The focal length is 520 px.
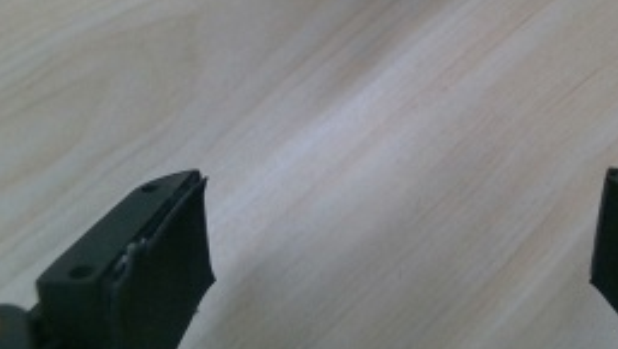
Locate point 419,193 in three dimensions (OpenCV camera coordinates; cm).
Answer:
(2.9, 0.5, 13.5)

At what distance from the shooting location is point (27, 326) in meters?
0.065

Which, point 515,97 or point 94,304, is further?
point 515,97

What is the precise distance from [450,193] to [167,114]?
78mm

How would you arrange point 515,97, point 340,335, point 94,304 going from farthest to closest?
1. point 515,97
2. point 340,335
3. point 94,304

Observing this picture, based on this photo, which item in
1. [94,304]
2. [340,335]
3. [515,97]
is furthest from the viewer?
[515,97]

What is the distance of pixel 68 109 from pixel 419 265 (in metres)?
0.100

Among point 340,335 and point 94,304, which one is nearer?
point 94,304

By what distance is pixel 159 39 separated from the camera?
5.89 inches

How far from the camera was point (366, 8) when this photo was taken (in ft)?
0.506

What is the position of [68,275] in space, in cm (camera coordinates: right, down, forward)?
(-2.9, 1.2, 6.7)

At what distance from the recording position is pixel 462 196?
5.31 inches

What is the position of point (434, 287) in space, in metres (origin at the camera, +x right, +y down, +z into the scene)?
(0.031, 0.028, 0.127)

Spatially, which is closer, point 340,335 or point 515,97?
point 340,335

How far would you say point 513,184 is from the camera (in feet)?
0.446

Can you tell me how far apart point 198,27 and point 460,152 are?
0.082 meters

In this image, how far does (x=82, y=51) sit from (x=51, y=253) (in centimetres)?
5.6

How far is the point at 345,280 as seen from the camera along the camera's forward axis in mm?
128

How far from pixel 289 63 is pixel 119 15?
51mm

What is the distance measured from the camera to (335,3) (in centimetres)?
15.5

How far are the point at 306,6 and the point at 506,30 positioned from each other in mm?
60

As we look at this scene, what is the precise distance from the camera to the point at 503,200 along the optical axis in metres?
0.134

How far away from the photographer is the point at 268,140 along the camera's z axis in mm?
140
